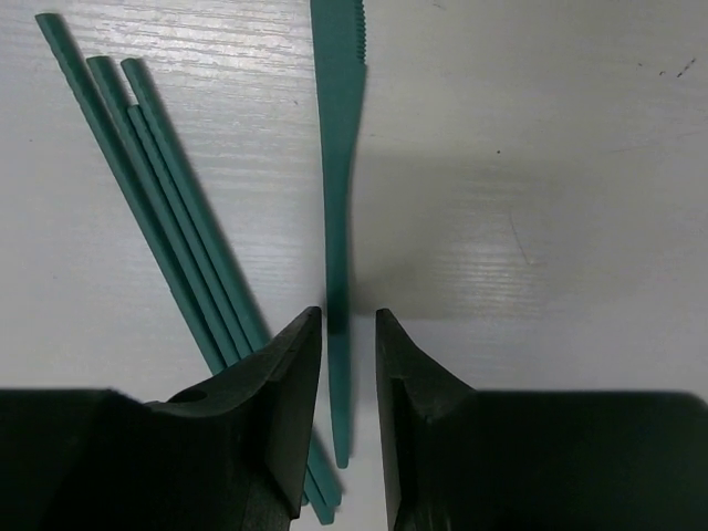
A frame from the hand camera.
Query: If I'm looking through this camera, how far away is the surface at x=349, y=69, in centimetres?
Result: ~11.9 centimetres
Query: Determine whether the surface at x=420, y=363 is located at a distance greater than 20 centimetres from the camera. True or false?
Result: false
Query: Give me the range from the camera to the surface at x=498, y=18. (Unit: centimetres)
Result: ~11.2 centimetres
